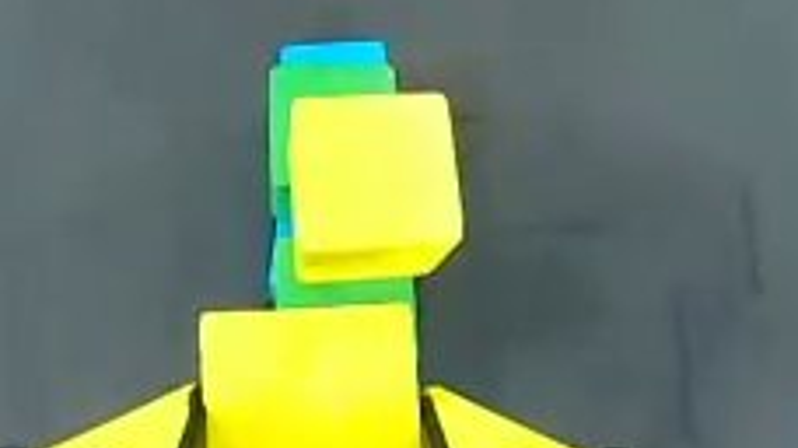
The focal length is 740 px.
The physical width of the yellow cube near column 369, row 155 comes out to 1.2 inches.
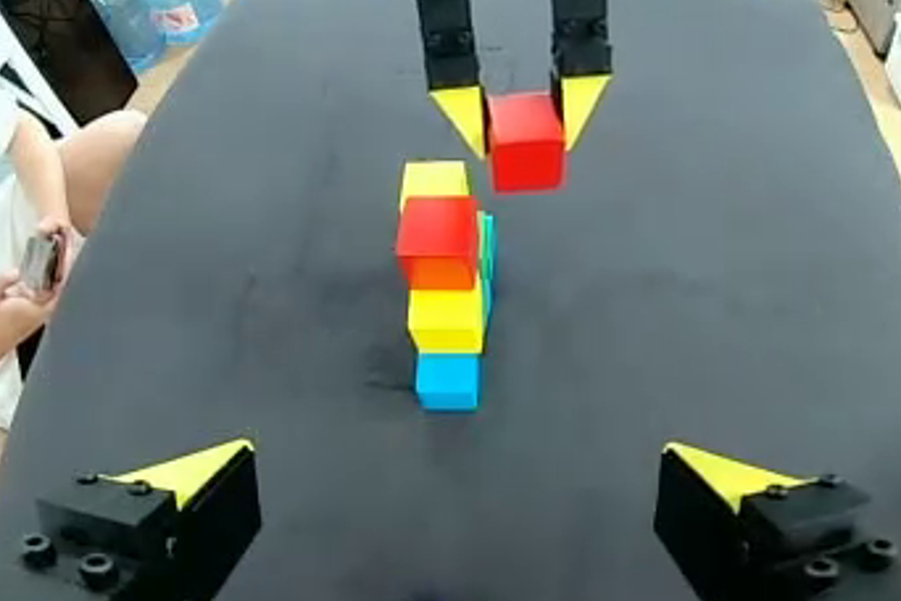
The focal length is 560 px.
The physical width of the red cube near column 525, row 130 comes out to 1.2 inches.
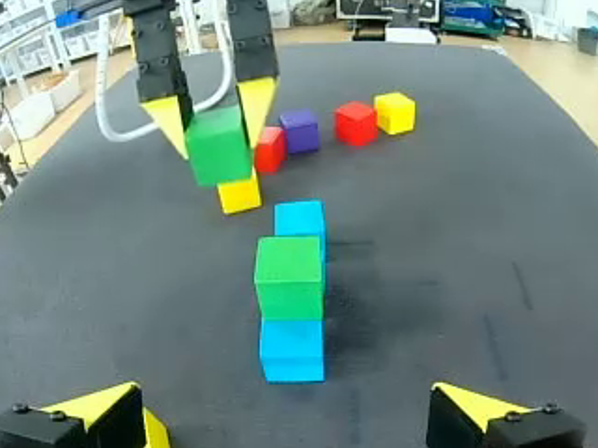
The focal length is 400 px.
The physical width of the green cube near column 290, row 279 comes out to 1.2 inches.
